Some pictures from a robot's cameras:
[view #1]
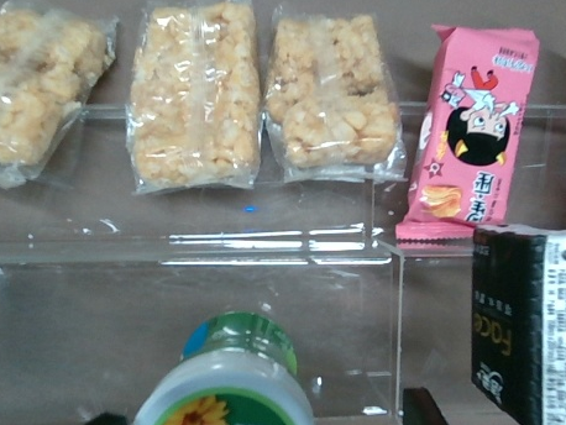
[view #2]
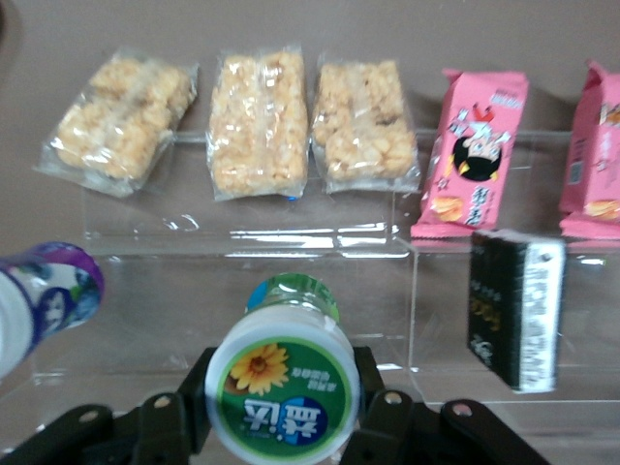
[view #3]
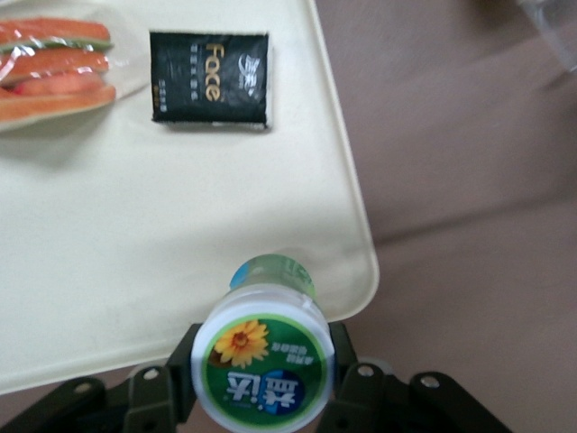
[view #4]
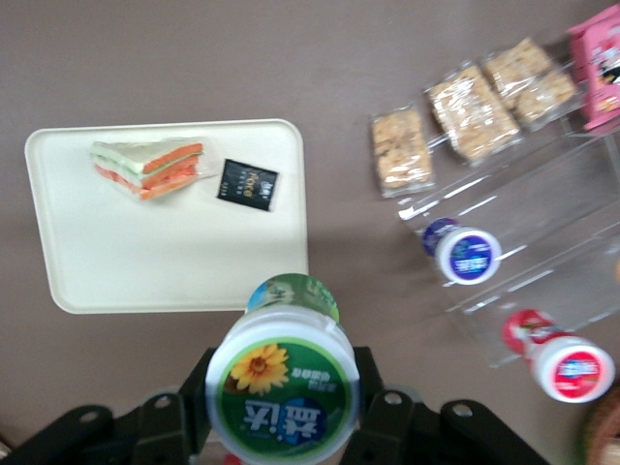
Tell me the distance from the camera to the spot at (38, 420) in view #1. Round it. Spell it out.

twelve inches

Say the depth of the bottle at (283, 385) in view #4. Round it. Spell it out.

five inches

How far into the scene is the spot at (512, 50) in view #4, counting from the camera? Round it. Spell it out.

eighteen inches

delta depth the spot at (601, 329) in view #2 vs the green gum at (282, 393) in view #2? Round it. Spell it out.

eight inches

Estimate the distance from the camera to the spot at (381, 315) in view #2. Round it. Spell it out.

twelve inches

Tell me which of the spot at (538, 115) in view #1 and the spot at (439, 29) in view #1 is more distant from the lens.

the spot at (538, 115) in view #1

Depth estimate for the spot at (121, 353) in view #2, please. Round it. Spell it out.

twelve inches

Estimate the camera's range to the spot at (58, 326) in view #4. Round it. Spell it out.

twenty-two inches

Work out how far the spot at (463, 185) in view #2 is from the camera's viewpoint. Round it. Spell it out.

ten inches

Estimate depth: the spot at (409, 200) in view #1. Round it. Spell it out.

ten inches

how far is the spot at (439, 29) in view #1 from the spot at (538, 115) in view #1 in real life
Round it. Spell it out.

four inches

